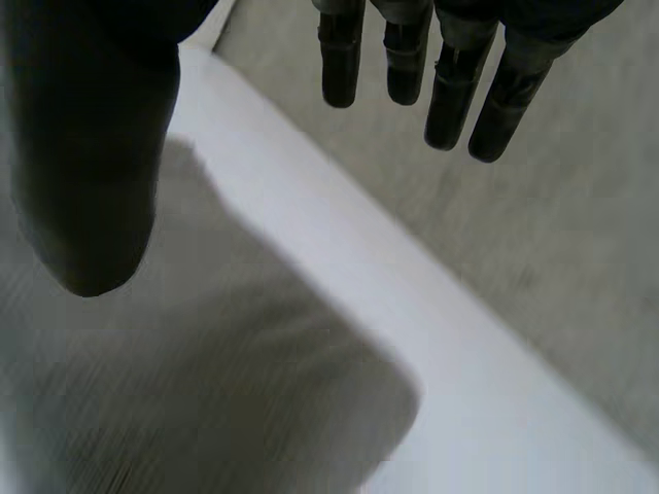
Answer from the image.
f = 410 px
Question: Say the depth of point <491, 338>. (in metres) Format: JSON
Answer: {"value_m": 0.420}

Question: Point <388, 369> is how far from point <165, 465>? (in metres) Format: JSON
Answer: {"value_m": 0.164}

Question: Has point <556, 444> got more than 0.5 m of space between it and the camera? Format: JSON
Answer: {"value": false}

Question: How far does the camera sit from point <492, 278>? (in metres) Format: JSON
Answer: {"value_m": 0.538}

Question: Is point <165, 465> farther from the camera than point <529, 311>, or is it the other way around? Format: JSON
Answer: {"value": "point <529, 311>"}

